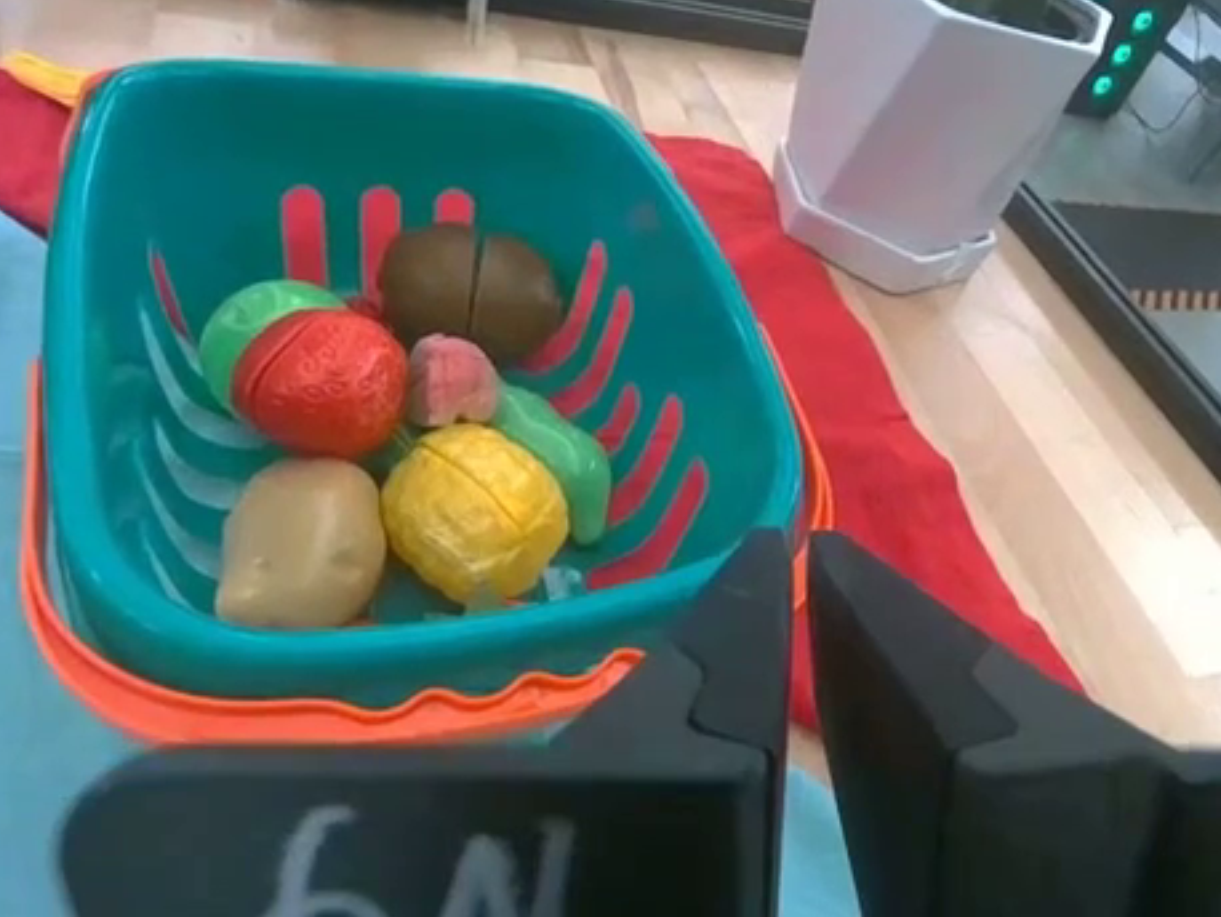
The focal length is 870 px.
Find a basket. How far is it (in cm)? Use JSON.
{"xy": [254, 169], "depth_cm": 29.1}
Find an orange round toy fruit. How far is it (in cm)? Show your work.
Position in the image: (321, 371)
Edges: (319, 310), (319, 454)
Apparent size = 454 - 310 = 144 px
Actual size ≈ 4.1 cm
Depth = focal length · actual size / apparent size = 870 · 4.1 / 144 = 24.8 cm
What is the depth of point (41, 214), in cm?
32.2
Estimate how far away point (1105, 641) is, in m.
0.336
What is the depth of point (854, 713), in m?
0.086
